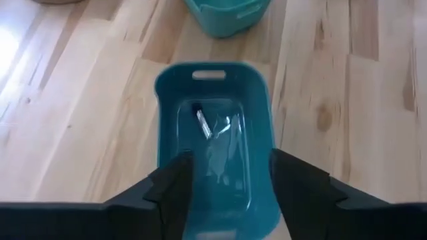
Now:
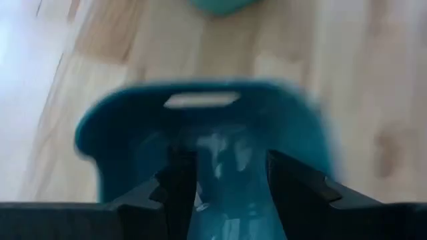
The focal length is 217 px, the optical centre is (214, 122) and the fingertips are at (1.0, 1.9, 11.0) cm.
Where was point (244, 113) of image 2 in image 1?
[232, 86]
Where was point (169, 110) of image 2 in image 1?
[194, 80]
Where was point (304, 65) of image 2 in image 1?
[272, 65]
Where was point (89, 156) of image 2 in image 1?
[158, 95]
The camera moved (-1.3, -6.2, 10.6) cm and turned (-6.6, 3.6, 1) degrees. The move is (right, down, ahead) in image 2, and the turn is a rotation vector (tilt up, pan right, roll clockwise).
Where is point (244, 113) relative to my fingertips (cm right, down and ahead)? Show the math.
In image 1: (232, 86)
Lens distortion: small
With the camera's turn undone = (232, 86) rotated by (6.6, -3.6, -1) degrees = (218, 60)
Parallax in y = 60 - 113 = -53 px
Pixels from centre = 60 - 122 = -62 px
Depth = (focal length * move down - pixels from centre * move ahead) / parallax = (217 * (-6.2) - (-62) * 10.6) / (-53) = (-1345.4 - (-657.2)) / (-53) = -688.2 / (-53) = 13.0 cm
Right of the camera = (x - centre x) * depth / focal length = (244 - 214) * 13.0 / 217 = 1.8 cm
Down from the camera = (y - centre y) * depth / focal length = (113 - 122) * 13.0 / 217 = -0.5 cm
Offset = (right, down, depth) - fingertips = (1.8, -0.5, 13.0) - (1.0, 1.9, 11.0) = (0.8, -2.4, 2.0) cm
Between the fingers? no
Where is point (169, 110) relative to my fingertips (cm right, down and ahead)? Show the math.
In image 1: (194, 80)
Lens distortion: small
With the camera's turn undone = (194, 80) rotated by (6.6, -3.6, -1) degrees = (178, 53)
Parallax in y = 53 - 110 = -57 px
Pixels from centre = 53 - 122 = -69 px
Depth = (focal length * move down - pixels from centre * move ahead) / parallax = (217 * (-6.2) - (-69) * 10.6) / (-57) = (-1345.4 - (-731.4)) / (-57) = -614 / (-57) = 10.8 cm
Right of the camera = (x - centre x) * depth / focal length = (169 - 214) * 10.8 / 217 = -2.2 cm
Down from the camera = (y - centre y) * depth / focal length = (110 - 122) * 10.8 / 217 = -0.6 cm
Offset = (right, down, depth) - fingertips = (-2.2, -0.6, 10.8) - (1.0, 1.9, 11.0) = (-3.2, -2.5, -0.2) cm
Between the fingers? no
